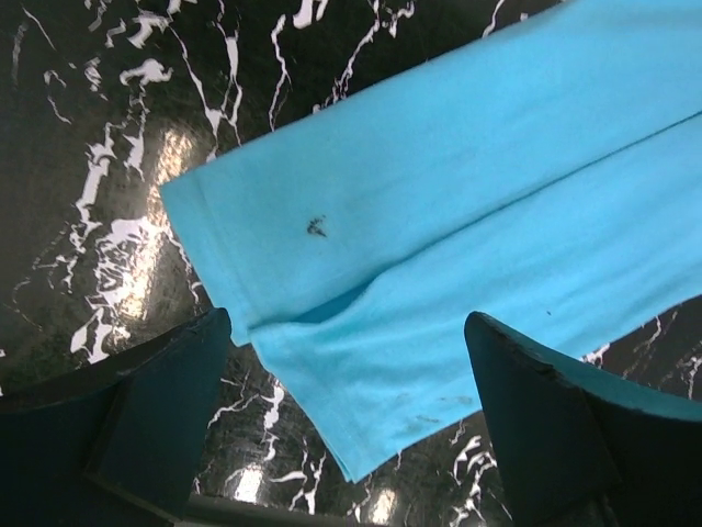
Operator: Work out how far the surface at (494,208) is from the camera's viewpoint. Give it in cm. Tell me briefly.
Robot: The depth is 24.9 cm.
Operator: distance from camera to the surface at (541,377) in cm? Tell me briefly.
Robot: About 9.3 cm from the camera.
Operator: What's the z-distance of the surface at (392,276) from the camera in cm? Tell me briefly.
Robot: 24.8 cm.
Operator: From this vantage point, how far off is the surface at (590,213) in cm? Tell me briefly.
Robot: I'd say 26.0 cm.
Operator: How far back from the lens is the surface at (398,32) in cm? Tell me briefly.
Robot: Somewhere near 21.7 cm.
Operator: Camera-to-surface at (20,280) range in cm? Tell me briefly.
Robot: The camera is 21.6 cm from the surface at (20,280).
